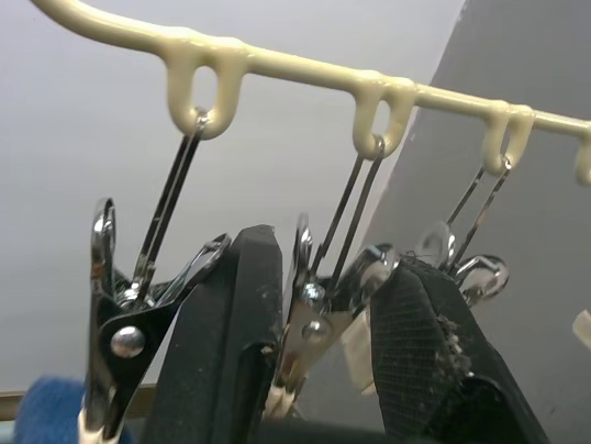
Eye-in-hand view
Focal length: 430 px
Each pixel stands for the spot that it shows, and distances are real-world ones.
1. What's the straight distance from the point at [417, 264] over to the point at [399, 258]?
0.4 centimeters.
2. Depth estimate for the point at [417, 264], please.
8.9 centimeters.
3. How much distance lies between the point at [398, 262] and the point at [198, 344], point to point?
4.6 centimeters.
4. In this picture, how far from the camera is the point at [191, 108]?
10.4 centimeters.
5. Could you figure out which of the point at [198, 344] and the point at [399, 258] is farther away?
The point at [399, 258].
